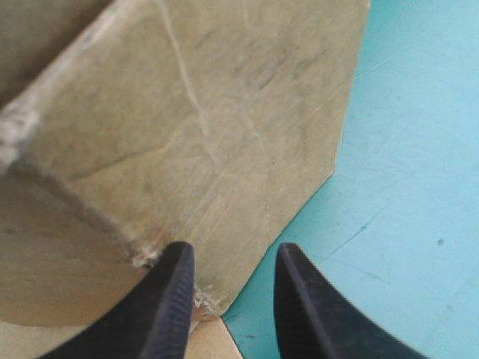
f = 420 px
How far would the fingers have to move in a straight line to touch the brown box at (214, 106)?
5.1 cm.
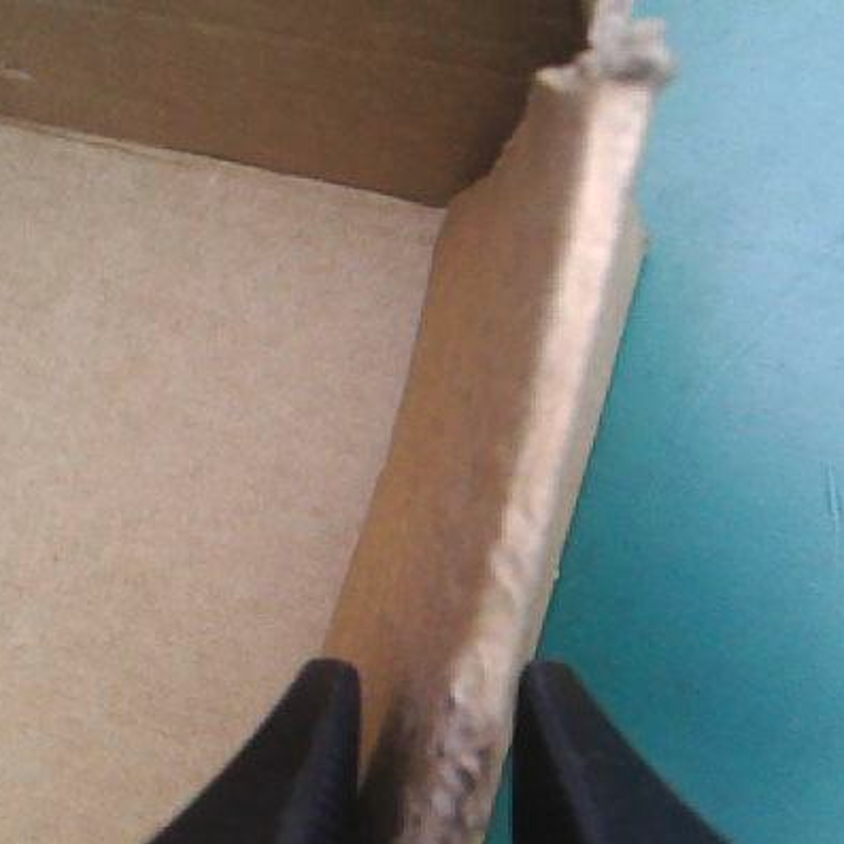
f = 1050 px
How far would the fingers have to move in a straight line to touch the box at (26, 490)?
12.2 cm.
